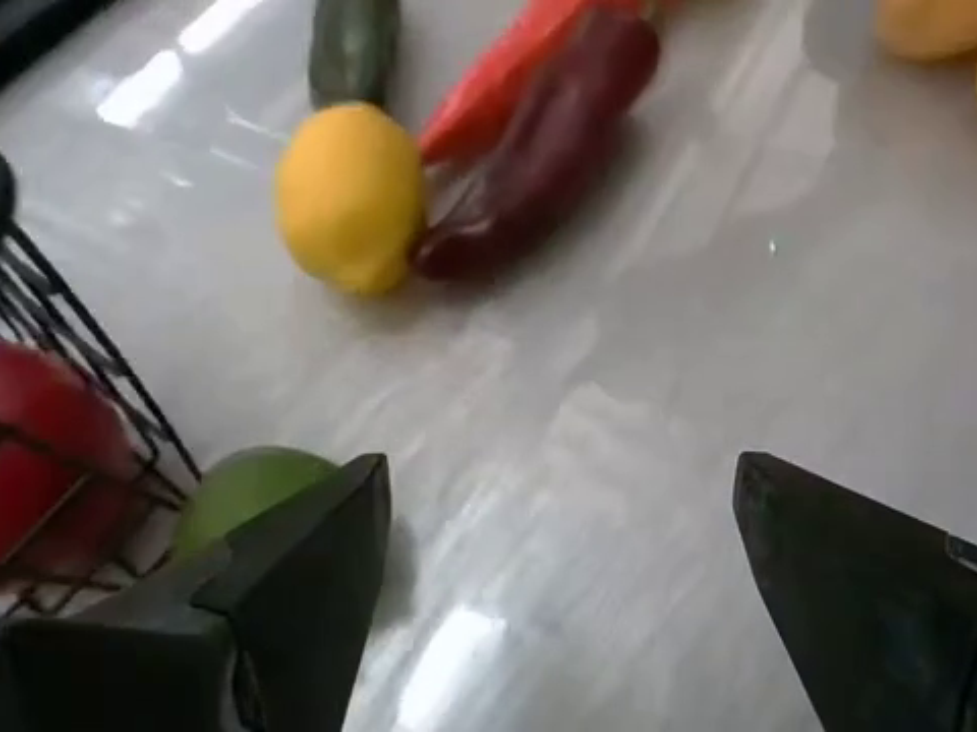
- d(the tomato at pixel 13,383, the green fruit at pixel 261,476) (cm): 7.2
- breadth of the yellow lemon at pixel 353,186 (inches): 1.9
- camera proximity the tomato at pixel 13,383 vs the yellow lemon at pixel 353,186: tomato
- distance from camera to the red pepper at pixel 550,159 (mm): 223
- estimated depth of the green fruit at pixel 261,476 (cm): 17.0
